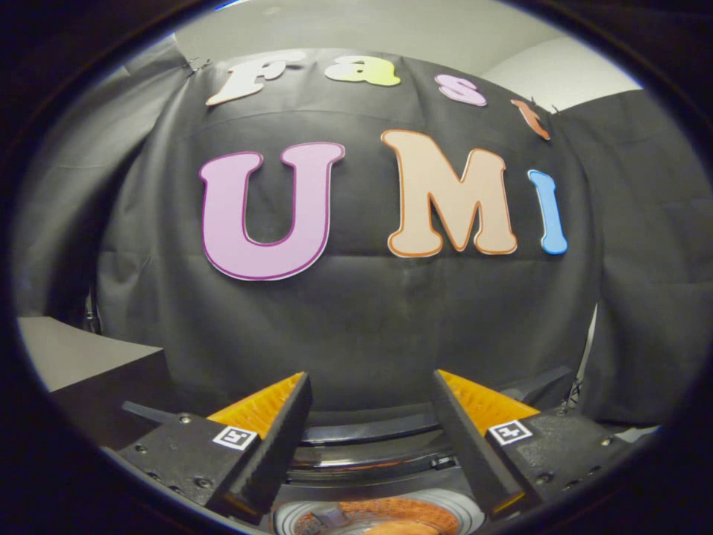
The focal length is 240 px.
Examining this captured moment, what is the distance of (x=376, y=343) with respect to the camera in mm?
414

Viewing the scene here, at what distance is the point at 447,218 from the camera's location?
0.44 meters

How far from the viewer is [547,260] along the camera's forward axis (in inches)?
19.11

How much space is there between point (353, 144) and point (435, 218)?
23.8cm

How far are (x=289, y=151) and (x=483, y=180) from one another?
1.382ft

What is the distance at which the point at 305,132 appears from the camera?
42.7 cm

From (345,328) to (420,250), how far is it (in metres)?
0.21

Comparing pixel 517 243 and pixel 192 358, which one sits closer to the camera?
pixel 192 358

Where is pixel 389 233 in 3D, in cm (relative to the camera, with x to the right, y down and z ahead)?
(5.8, -6.9, 42.9)

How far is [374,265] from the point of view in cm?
42.2

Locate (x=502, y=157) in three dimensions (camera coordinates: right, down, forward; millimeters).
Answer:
(370, -335, 493)

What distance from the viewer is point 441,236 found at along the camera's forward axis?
0.44 meters

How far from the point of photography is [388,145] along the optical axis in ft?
1.46

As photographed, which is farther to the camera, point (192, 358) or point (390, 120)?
point (390, 120)

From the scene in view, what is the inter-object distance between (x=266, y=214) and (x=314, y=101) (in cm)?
34.3

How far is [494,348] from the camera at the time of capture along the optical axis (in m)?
0.45

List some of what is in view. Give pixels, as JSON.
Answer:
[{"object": "washing machine", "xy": [369, 446]}]
